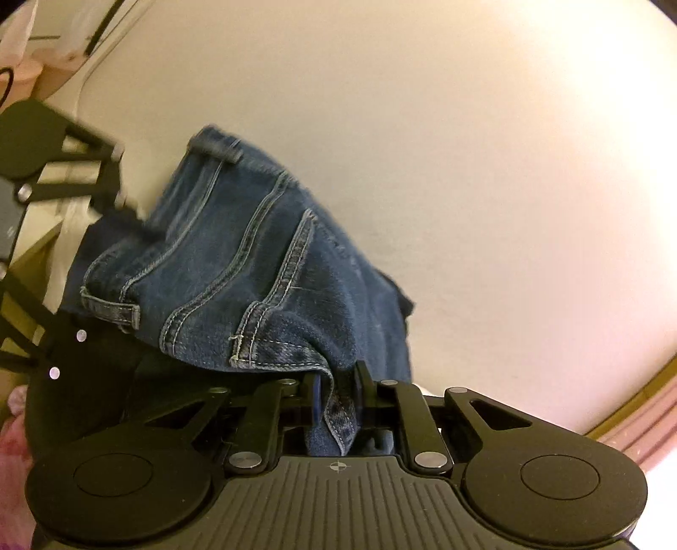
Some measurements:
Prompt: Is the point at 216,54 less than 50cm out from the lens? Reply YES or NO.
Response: YES

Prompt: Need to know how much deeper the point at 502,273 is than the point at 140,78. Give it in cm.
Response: Around 14.2cm deeper.

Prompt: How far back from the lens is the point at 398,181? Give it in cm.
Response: It's 40.7cm away.

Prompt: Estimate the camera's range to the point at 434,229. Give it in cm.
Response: It's roughly 43.8cm from the lens.

